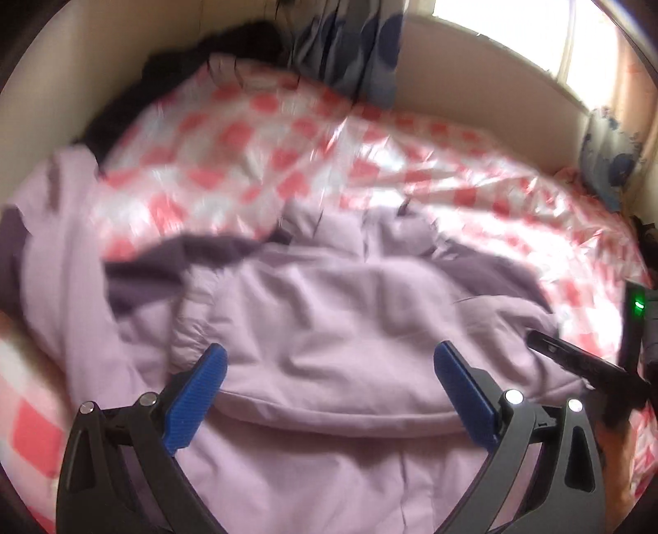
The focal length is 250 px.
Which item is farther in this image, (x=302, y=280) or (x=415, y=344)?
(x=302, y=280)

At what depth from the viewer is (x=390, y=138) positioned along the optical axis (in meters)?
0.516

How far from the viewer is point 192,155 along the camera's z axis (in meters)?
0.383

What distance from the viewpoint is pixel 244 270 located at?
0.809 ft

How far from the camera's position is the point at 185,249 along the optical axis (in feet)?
0.764

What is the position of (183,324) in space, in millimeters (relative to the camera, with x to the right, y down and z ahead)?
(-129, 43, 194)

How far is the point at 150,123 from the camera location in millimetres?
332

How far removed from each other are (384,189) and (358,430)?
0.397 m

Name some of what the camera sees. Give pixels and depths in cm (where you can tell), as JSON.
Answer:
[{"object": "red-and-white checked plastic sheet", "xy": [255, 156], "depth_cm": 42.7}, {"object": "bright window", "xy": [534, 37]}, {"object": "blue patterned curtain", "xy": [350, 44]}, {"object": "large lilac padded jacket", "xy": [329, 328]}]

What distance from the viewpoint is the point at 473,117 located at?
674mm

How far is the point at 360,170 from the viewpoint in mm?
454

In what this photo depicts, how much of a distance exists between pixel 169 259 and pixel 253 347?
12.7 cm

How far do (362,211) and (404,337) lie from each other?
7.70 inches

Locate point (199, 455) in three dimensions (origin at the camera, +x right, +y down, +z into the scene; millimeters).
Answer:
(-97, 134, 135)

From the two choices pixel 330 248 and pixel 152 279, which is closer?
pixel 152 279

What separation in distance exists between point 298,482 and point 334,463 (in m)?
0.031

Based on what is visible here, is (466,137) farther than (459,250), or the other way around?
(466,137)

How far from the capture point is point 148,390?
0.496 feet
